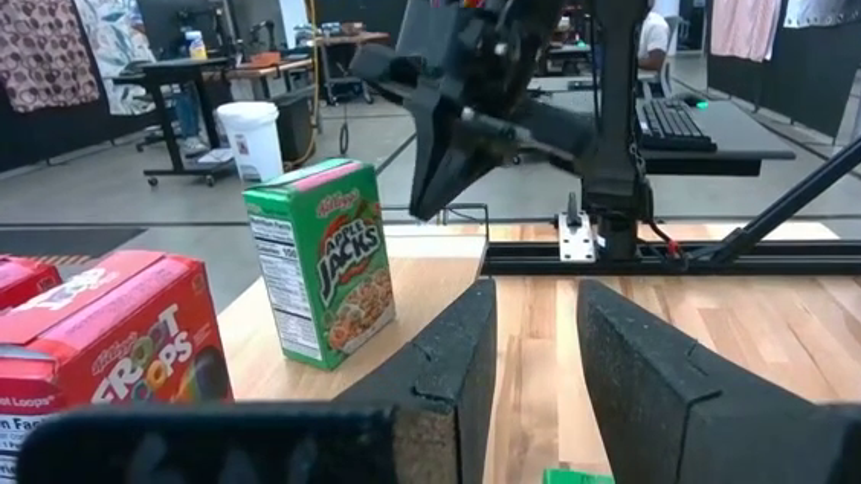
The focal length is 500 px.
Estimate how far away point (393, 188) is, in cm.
366.2
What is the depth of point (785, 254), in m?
0.701
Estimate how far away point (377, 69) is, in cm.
34.4
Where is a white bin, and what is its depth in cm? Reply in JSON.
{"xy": [249, 118], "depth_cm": 372.4}
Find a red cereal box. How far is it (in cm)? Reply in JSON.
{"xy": [110, 341], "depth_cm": 15.8}
